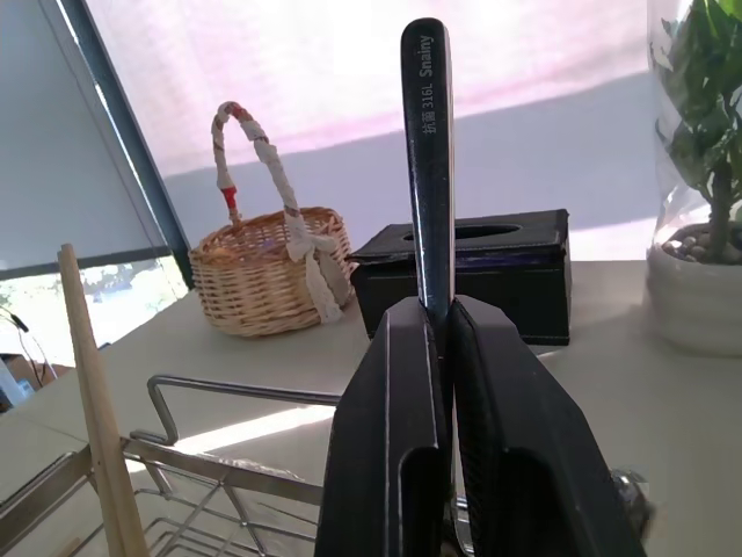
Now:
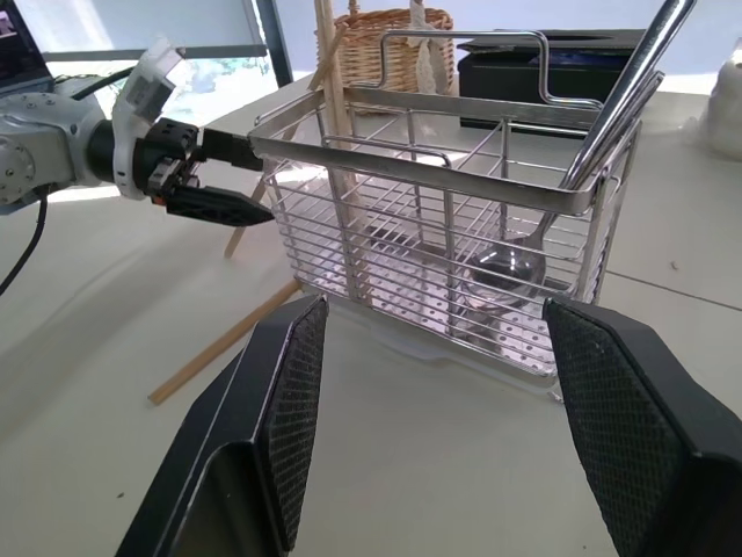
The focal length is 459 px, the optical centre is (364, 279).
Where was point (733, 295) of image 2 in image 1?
out of view
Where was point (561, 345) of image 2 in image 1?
on the gripper
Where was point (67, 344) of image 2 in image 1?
out of view
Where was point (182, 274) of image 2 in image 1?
out of view
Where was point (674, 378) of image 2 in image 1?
on the gripper
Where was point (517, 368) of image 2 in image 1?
out of view
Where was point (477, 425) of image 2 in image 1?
out of view
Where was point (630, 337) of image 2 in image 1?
on the gripper
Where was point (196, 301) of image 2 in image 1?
out of view
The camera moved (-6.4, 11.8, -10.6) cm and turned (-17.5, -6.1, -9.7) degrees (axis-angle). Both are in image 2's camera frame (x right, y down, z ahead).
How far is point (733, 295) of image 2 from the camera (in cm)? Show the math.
Same point in image 1: out of view, so can't triangulate
Depth by eye ≈ 31.1 cm
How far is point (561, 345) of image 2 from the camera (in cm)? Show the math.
Same point in image 1: it moves with the camera, so can't triangulate
Depth by eye ≈ 9.4 cm
